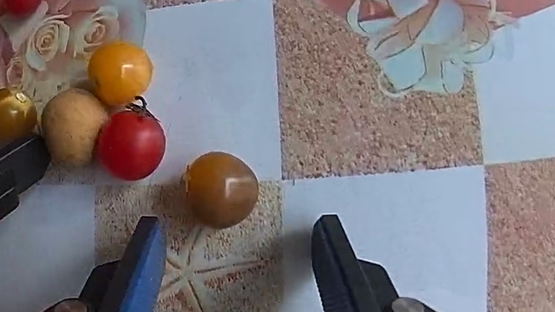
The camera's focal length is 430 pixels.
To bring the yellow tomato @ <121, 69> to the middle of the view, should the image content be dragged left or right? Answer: right
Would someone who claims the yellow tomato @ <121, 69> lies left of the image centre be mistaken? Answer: no
